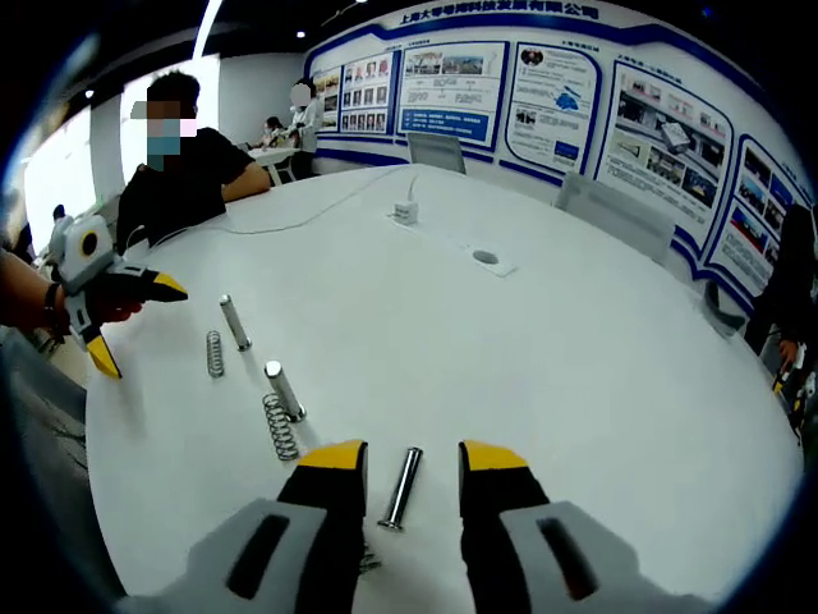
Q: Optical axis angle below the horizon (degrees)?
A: ~39 degrees.
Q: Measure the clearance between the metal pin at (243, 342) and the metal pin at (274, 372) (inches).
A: ~3 inches.
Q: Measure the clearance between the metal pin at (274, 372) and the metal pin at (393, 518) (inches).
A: ~3 inches.
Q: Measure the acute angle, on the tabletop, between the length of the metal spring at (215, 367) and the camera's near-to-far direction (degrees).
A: ~37 degrees.
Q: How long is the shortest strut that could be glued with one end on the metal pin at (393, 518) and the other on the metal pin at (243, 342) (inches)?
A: ~7 inches.
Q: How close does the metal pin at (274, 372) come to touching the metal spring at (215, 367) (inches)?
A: ~3 inches.
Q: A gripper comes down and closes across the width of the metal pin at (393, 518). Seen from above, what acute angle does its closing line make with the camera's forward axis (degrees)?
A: ~75 degrees.
